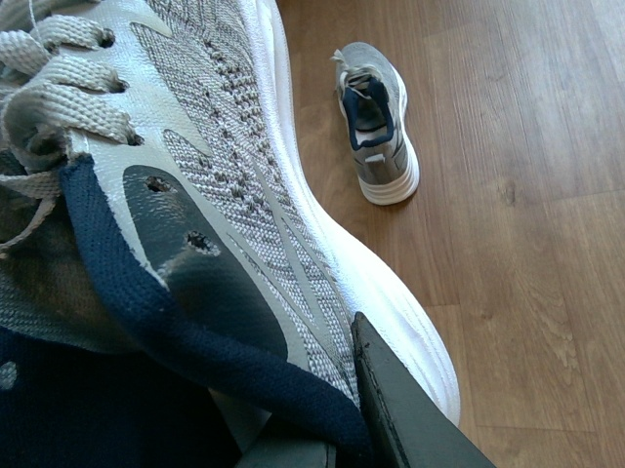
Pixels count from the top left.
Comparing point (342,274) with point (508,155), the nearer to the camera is point (342,274).
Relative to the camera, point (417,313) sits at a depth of 0.134 m.
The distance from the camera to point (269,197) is 0.093 m.
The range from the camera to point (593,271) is 0.467 m.
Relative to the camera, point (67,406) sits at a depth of 0.101 m.
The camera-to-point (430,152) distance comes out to 0.578 m.
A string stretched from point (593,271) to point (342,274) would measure 0.479 m.
